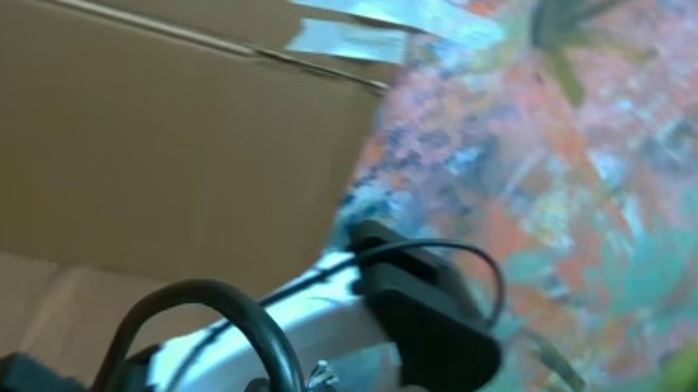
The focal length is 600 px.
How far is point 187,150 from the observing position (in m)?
0.948

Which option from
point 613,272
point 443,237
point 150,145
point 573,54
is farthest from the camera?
point 613,272

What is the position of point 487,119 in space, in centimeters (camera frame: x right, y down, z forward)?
(23.1, -12.9, 103.5)

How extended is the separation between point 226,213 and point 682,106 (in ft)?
2.675

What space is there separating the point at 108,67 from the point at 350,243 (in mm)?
582

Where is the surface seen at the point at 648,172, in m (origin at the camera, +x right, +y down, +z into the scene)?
(0.548, -0.042, 1.148)

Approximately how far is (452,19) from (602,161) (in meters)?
0.402

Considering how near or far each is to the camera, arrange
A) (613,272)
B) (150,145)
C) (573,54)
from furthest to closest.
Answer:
(613,272) > (573,54) > (150,145)

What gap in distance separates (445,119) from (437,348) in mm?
640

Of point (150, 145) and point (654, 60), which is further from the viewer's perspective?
point (654, 60)

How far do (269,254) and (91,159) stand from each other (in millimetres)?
339

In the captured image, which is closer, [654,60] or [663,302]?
[654,60]

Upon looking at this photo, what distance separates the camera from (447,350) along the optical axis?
0.434 metres

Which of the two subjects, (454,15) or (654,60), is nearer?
(454,15)

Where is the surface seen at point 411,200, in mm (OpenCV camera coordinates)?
(109, 8, 1081)

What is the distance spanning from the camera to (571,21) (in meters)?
0.983

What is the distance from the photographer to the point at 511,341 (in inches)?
50.44

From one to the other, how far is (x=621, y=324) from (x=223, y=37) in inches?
39.80

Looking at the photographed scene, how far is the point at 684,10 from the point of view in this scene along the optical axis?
39.89 inches

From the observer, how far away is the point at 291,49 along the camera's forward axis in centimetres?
90.8

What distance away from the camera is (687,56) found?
1.052 meters

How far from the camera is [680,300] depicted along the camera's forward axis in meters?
1.313

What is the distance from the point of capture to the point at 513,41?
0.981 meters
